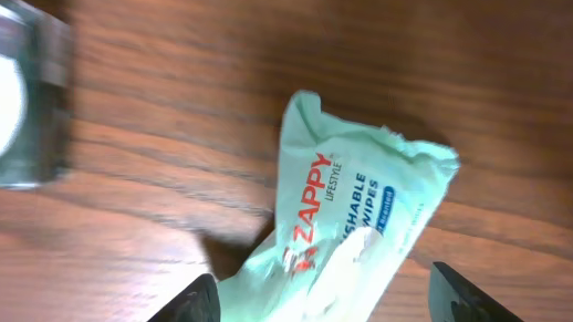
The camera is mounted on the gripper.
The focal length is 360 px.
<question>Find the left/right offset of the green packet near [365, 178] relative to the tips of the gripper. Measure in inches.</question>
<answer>right: 0.8</answer>
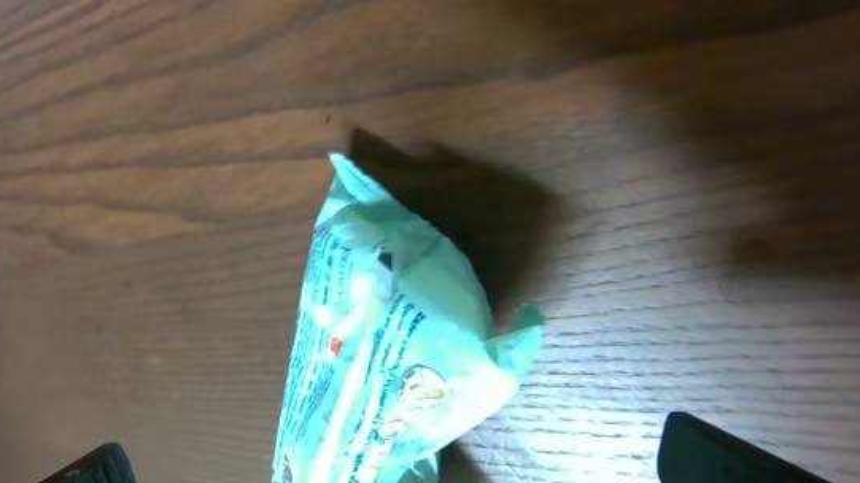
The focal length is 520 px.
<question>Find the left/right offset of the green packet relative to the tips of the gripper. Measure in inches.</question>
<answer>right: 0.2</answer>
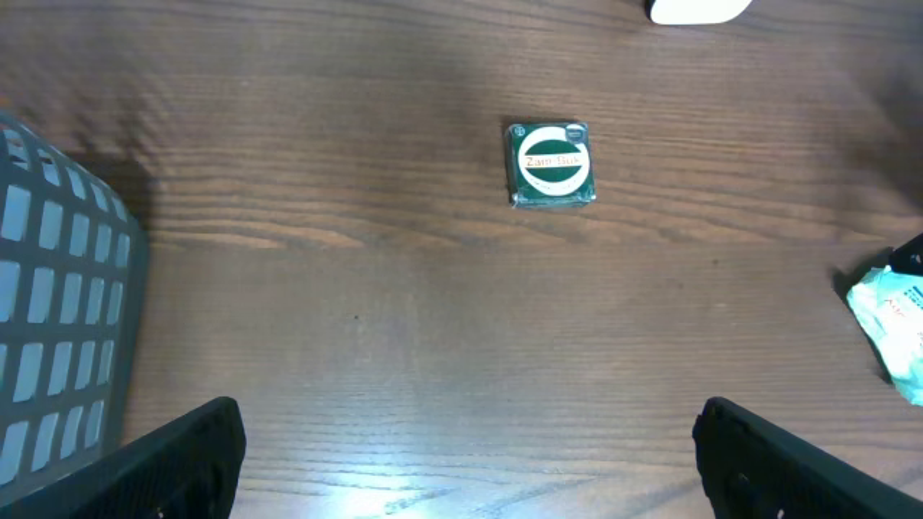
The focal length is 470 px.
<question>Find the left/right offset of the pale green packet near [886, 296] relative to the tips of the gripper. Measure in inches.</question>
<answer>right: 13.1</answer>
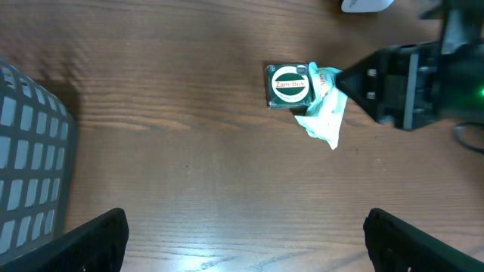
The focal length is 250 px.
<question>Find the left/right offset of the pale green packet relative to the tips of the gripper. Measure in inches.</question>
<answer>right: 4.3</answer>
